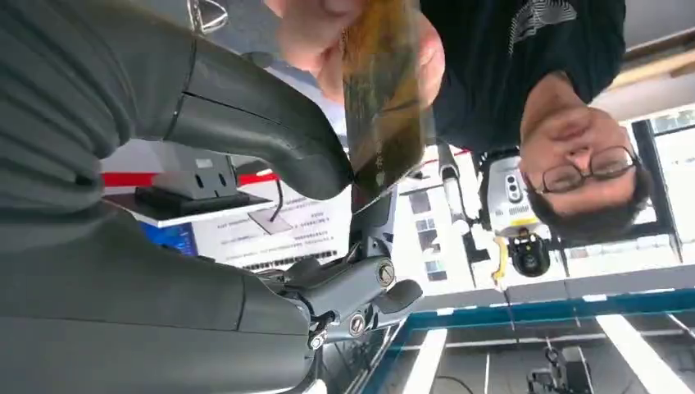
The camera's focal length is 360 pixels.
[request] What distance is the point at (494, 163) from the camera at in cm? Digits only.
[reply] 174
[request] Distance of the point at (507, 167) from the lens in cm? Digits only.
[reply] 172
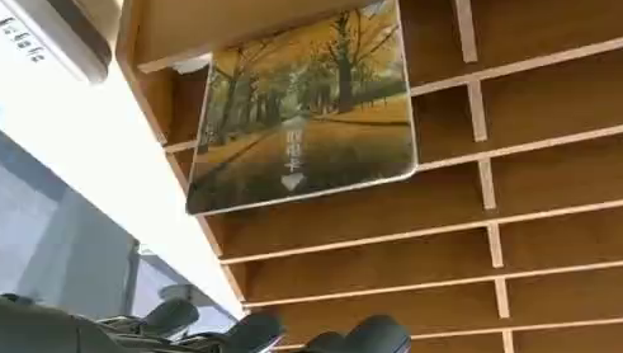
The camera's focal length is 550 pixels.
[request] What distance is the point at (541, 259) from the camera at in cm? Digits only.
[reply] 20
[request] Distance of the point at (244, 180) from the lens in cm? Digits only.
[reply] 13
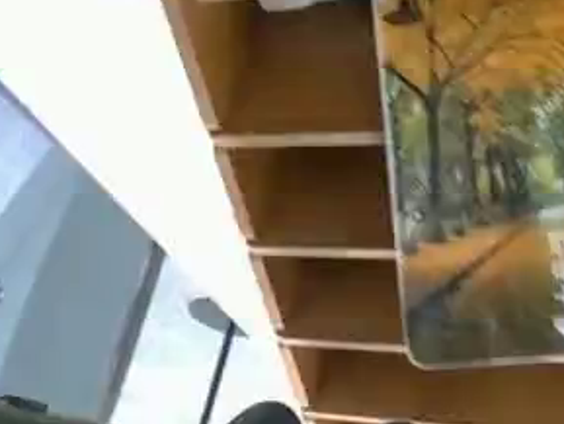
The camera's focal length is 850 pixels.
[request] What distance is the card at pixel (561, 161) from the camera at in cm? Digits only.
[reply] 13
[request] Distance of the point at (180, 4) from the lens in cm? Digits only.
[reply] 15
